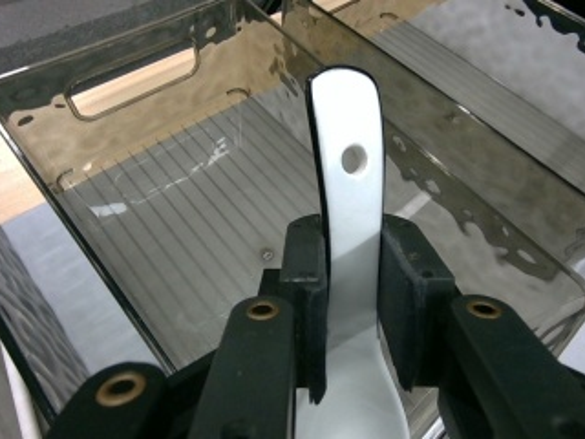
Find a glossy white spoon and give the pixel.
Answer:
[350,211]

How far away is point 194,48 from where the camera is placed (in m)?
0.26

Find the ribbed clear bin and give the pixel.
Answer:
(156, 220)

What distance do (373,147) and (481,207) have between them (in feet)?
0.42

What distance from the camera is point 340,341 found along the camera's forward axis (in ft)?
0.29

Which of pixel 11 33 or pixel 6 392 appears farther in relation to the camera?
pixel 11 33

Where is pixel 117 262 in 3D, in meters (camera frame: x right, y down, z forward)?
(-0.100, 0.025, 0.234)

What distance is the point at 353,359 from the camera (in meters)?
0.09

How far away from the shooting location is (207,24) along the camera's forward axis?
0.26m

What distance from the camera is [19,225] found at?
9.51 inches

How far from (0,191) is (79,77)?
0.311 feet

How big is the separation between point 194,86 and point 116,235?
0.379ft

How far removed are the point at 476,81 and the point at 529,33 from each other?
5.3cm

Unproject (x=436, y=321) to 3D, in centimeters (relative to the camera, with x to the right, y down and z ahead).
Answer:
(2.6, 1.8, 6.9)

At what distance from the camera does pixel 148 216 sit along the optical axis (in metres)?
0.25

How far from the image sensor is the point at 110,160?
0.879ft

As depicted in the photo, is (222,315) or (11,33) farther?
(11,33)

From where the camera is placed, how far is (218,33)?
0.867 ft
